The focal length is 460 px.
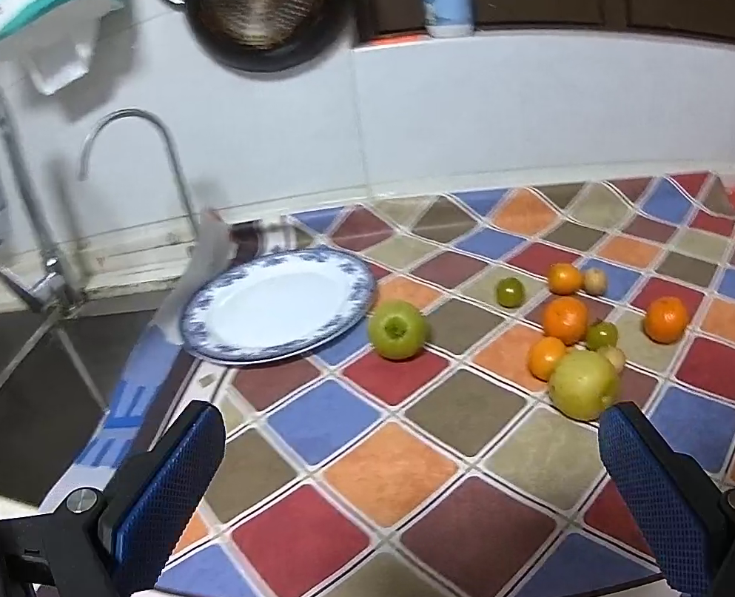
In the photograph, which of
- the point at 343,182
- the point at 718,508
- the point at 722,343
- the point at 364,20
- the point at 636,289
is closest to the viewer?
the point at 718,508

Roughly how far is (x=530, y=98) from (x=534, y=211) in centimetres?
15.7

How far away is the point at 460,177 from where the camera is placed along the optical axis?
0.591 m

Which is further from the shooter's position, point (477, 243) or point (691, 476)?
point (477, 243)

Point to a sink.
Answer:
(10, 365)

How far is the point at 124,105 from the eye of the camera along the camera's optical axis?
1.788 feet

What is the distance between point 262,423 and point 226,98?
433mm

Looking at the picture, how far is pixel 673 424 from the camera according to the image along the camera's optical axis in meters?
0.256

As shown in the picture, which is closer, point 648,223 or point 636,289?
point 636,289

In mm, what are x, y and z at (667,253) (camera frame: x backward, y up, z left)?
(-414, 46, -323)

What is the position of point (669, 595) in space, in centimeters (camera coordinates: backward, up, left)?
(-16.6, -16.5, -15.6)

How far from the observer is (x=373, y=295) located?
1.376ft

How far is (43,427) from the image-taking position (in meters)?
0.361

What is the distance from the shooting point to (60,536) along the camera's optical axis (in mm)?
59

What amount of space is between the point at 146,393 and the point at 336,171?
38.5 cm

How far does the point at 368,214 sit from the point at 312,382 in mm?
271

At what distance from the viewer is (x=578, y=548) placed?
0.679 feet

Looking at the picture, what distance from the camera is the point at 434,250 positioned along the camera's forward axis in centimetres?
47.7
